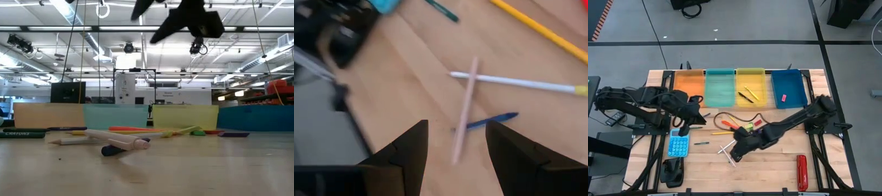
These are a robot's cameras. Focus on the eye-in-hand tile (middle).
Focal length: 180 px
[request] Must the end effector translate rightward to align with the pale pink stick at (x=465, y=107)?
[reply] Yes
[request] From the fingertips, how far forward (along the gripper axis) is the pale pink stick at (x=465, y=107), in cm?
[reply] 13.2 cm
